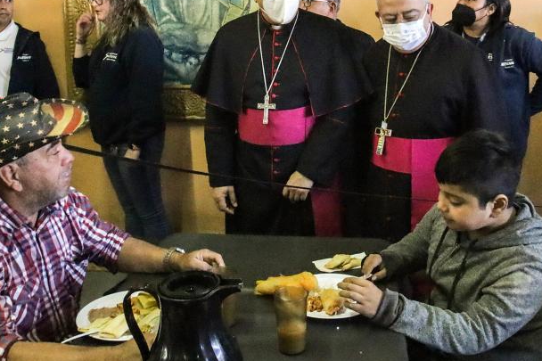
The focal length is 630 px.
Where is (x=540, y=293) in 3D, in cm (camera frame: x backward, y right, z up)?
(-139, 59, -25)

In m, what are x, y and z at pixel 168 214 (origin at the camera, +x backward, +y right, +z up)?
(-3.64, -0.59, -0.20)

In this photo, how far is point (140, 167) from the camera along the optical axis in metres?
3.31

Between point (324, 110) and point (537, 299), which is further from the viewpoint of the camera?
point (324, 110)

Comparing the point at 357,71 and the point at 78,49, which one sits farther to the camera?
the point at 78,49

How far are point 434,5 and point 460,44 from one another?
99cm

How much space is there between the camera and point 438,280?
5.29 ft

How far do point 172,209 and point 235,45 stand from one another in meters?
1.37

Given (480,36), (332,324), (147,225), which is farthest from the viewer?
(147,225)

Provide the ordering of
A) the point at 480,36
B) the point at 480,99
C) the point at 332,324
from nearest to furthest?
the point at 332,324
the point at 480,99
the point at 480,36

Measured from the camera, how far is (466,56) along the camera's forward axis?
2.18 metres

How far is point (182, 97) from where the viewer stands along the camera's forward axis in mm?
3427

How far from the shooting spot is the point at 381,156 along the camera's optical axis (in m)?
2.33

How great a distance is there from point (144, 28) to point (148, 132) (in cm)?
49

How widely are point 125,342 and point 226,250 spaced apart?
2.32 feet

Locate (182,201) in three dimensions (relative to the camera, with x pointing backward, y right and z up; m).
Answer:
(-3.62, -0.51, -0.12)

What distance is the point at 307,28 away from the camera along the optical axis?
249 cm

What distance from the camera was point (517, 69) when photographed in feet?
9.01

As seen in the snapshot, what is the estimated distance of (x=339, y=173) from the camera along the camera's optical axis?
8.24 ft

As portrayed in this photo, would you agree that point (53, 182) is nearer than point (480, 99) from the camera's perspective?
Yes

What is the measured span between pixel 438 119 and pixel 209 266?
1.07m

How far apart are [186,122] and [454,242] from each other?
2157mm

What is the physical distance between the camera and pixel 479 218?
4.80ft
